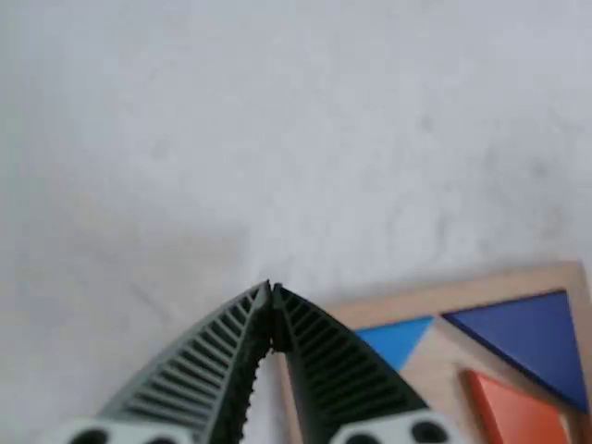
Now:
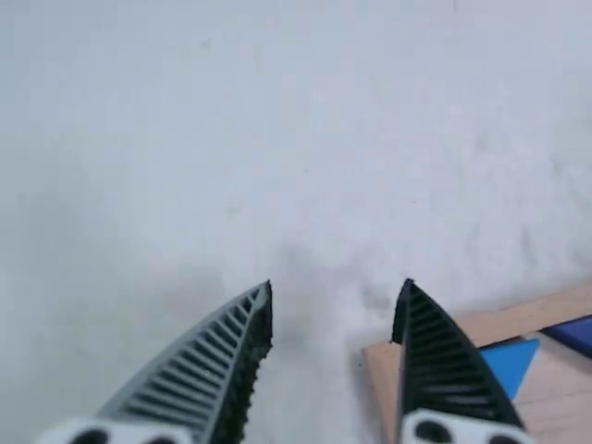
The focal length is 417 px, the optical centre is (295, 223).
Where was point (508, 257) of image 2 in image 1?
[422, 242]
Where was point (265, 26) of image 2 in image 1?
out of view
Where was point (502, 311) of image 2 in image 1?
[407, 293]
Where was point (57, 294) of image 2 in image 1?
out of view
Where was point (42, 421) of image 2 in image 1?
out of view
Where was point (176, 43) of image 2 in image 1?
out of view
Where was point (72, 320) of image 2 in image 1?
out of view
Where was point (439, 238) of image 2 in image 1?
[365, 217]
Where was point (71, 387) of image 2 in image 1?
out of view
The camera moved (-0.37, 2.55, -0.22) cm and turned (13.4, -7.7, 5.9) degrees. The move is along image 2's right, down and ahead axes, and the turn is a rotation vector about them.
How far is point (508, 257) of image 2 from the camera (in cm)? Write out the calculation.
In image 1: (422, 242)
Lens distortion: small
With the camera's turn undone = (422, 242) rotated by (-13.4, 7.7, -5.9) degrees = (499, 329)
Shift in y = 329 - 257 = 72 px
Pixels from centre = 329 - 223 = 106 px
Depth = (focal length * move down - pixels from centre * move ahead) / shift = (417 * 2.55 - 106 * (-0.22)) / 72 = (1063.35 - (-23.32)) / 72 = 1086.67 / 72 = 15.1 cm
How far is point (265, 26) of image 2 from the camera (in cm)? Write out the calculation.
In image 1: out of view, so can't triangulate
Depth ≈ 20.0 cm
